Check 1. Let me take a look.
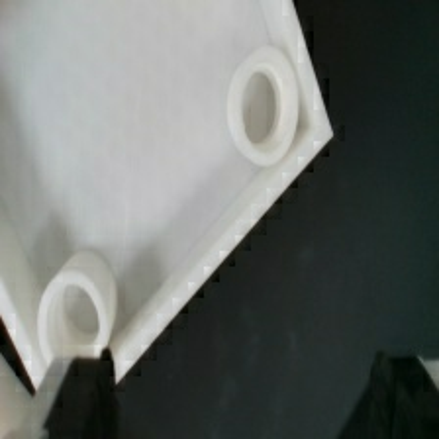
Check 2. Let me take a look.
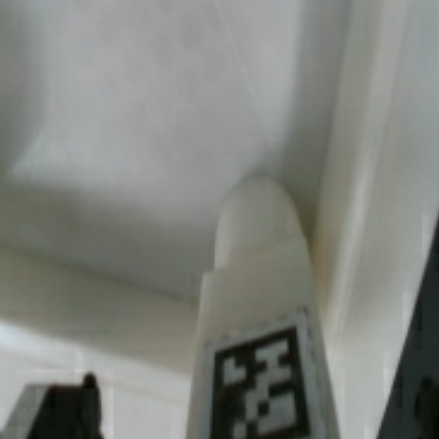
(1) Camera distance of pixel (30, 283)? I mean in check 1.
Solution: 6.6 inches or so.
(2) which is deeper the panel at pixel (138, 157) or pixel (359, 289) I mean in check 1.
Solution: Pixel (359, 289) is the more distant one.
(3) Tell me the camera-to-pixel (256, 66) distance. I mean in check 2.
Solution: Maybe 5.0 inches.
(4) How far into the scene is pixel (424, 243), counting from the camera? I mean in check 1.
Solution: Roughly 8.0 inches from the viewpoint.
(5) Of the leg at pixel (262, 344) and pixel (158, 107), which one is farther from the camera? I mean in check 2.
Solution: That would be pixel (158, 107).
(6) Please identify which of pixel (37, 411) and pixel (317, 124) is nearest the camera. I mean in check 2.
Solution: That would be pixel (37, 411).
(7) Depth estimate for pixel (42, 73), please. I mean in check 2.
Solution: I'd say 5.2 inches.
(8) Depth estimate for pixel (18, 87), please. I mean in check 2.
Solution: It's about 5.2 inches away.
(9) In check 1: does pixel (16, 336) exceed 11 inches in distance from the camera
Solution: No
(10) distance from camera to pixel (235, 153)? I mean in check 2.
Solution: Its depth is about 5.4 inches.
